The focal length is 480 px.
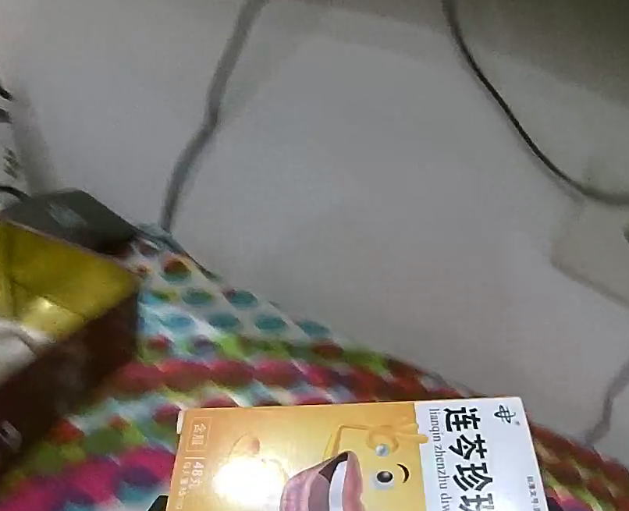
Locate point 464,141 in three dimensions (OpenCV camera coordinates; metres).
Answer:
(0.099, -0.081, 0.311)

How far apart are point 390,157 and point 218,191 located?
14.9cm

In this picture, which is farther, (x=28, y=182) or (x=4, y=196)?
(x=28, y=182)

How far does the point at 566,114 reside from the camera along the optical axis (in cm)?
27.8

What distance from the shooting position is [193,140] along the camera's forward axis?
39.8 cm

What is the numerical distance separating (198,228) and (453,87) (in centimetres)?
24.0

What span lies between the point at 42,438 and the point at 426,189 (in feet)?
0.929

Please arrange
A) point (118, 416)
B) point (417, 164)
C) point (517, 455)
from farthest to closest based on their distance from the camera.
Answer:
point (417, 164)
point (118, 416)
point (517, 455)

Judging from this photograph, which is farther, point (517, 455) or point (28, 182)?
point (28, 182)

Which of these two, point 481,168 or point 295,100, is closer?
point 481,168

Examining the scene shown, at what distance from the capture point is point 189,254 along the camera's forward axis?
42.8 centimetres

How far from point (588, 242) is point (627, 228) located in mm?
29

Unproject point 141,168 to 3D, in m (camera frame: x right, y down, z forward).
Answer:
(-0.161, -0.088, 0.429)

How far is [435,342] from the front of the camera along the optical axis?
1.151 ft

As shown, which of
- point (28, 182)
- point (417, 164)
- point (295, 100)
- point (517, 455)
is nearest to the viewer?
point (517, 455)

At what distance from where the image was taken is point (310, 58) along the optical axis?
34.1 cm

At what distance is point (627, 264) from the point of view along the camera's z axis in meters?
0.276

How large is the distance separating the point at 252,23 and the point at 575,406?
388 mm

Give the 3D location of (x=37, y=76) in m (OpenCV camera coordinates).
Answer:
(-0.310, -0.223, 0.457)

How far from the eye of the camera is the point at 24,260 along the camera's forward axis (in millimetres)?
305

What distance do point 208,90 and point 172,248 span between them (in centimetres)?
14.3

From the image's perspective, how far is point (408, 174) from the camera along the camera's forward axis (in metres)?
0.332

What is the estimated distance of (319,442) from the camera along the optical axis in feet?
0.333
